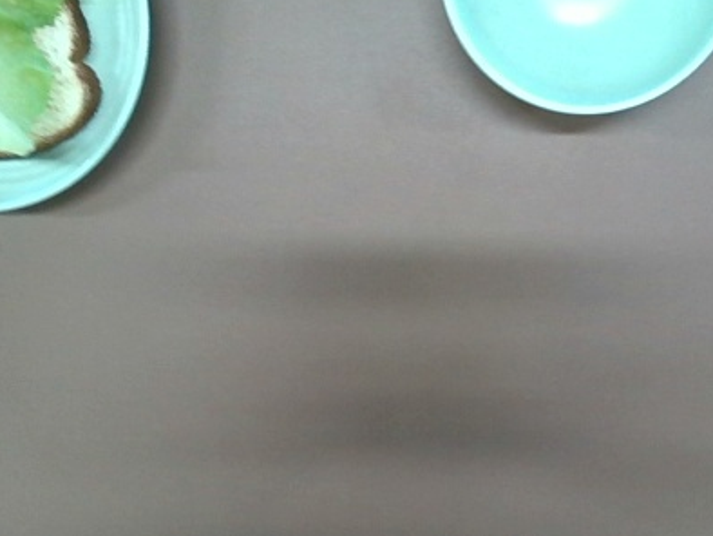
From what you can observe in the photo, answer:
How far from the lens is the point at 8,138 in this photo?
0.348 meters

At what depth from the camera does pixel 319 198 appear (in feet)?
1.283

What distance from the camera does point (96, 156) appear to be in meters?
0.379

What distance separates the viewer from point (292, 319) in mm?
404

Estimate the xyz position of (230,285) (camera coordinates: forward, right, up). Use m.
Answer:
(0.406, -0.070, -0.010)

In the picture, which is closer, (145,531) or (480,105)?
(480,105)

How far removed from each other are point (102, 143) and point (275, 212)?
0.305 ft

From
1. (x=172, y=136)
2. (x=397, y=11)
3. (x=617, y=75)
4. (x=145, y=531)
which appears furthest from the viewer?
(x=145, y=531)

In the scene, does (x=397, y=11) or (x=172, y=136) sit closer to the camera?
(x=397, y=11)

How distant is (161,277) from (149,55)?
0.393ft

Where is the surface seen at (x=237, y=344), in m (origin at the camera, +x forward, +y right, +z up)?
(0.411, -0.067, -0.045)

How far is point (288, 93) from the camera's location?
1.262 ft

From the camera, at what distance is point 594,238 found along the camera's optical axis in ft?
1.222

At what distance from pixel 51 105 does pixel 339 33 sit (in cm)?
15.3

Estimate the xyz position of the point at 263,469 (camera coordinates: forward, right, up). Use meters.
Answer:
(0.422, -0.055, -0.121)

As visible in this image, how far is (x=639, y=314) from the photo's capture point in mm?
375

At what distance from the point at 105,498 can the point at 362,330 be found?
194 millimetres

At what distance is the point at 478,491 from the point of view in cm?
40.5

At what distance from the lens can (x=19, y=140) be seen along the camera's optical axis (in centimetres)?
34.7

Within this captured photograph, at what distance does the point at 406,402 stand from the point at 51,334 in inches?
8.27

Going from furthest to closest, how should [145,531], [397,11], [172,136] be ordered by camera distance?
[145,531] > [172,136] > [397,11]

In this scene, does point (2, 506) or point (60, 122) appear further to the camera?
point (2, 506)

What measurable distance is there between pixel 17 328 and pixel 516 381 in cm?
29.1
